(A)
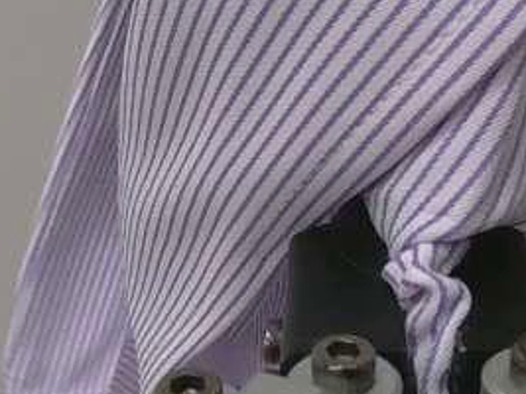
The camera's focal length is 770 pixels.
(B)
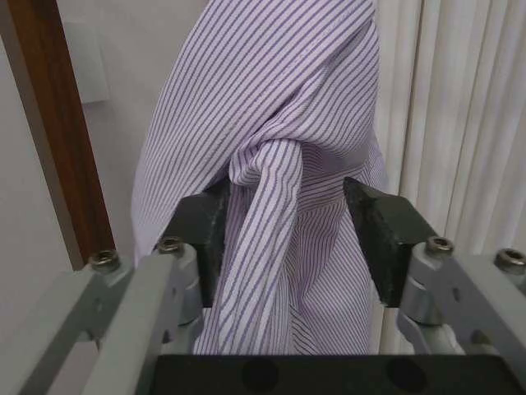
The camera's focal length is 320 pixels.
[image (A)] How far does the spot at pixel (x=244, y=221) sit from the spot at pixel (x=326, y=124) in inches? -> 1.2
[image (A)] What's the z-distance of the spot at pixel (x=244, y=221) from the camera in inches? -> 7.2
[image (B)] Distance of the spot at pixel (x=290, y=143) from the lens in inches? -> 6.1
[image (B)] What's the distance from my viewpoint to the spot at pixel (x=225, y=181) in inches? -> 6.7
